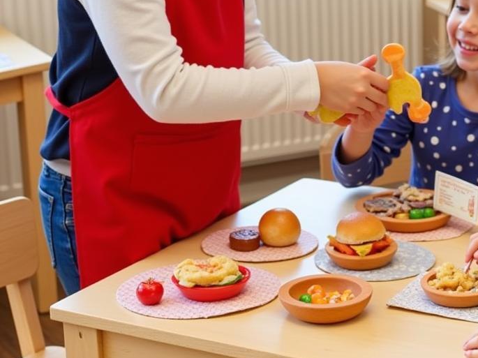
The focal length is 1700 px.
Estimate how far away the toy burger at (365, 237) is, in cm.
317.0
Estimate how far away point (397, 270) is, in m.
3.159
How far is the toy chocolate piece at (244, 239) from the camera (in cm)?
322.9
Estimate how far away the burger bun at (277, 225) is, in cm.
323.2
